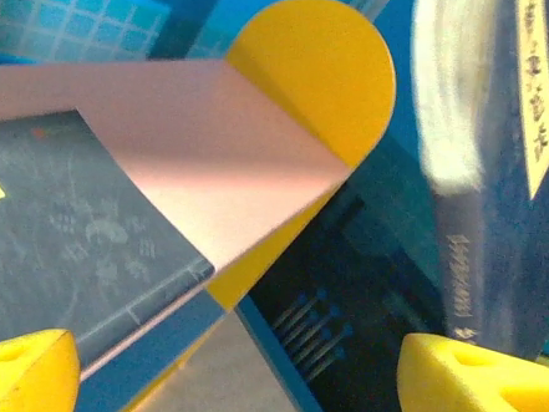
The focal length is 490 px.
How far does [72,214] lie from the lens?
0.23 metres

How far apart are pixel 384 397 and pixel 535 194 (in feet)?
2.19

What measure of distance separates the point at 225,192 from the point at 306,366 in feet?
2.01

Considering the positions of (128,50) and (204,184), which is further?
(128,50)

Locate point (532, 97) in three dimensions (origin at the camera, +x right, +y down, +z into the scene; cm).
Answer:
(9.0, -3.8, 17.6)

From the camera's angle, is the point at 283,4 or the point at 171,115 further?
the point at 283,4

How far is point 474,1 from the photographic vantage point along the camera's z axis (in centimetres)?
12.9

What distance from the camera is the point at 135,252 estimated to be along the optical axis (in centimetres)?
24.2

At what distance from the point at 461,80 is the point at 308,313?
0.78 m

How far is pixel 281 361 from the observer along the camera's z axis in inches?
34.71

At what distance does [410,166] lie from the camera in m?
0.75

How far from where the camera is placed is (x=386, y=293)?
783 millimetres

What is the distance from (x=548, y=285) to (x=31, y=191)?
243 millimetres

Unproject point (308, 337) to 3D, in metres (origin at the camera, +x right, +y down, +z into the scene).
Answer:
(0.057, 0.232, 0.877)

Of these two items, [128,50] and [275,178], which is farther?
[128,50]

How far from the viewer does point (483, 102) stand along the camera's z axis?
0.13m

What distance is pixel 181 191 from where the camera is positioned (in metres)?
0.32

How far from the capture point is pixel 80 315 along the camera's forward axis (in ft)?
0.65

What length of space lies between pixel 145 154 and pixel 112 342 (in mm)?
153

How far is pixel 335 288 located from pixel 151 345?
38.2 centimetres

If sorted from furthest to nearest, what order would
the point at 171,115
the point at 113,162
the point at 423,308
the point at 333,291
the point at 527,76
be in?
the point at 333,291 > the point at 423,308 > the point at 171,115 > the point at 113,162 > the point at 527,76

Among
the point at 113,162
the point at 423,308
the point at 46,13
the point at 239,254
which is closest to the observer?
the point at 113,162

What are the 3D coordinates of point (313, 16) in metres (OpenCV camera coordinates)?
(0.041, -0.201, 0.510)
